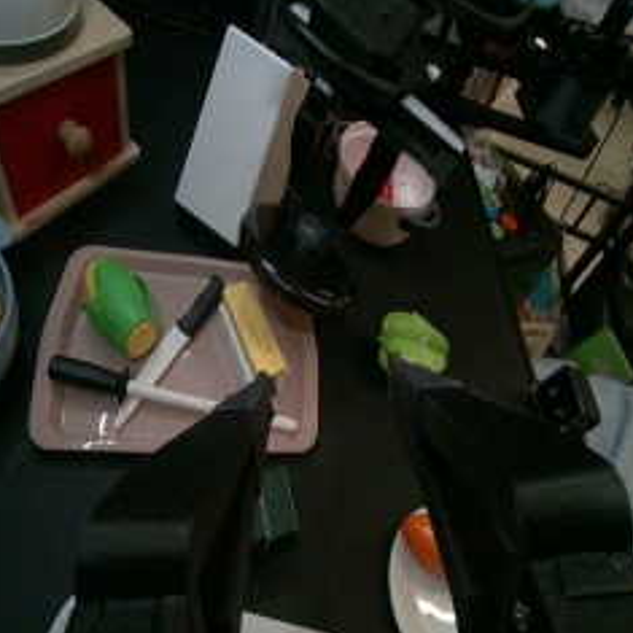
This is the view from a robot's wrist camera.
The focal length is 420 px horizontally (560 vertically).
Please tell me the depth of pixel <232, 254> as seen from the camera. [cm]
=> About 40.6cm.
For pixel <626, 440> and pixel <321, 475>, whose distance to the camera is larger?
=> Pixel <626, 440> is further away.
what's the real distance pixel <55, 214> to pixel <561, 488>
[cm]
=> They're about 41.5cm apart.
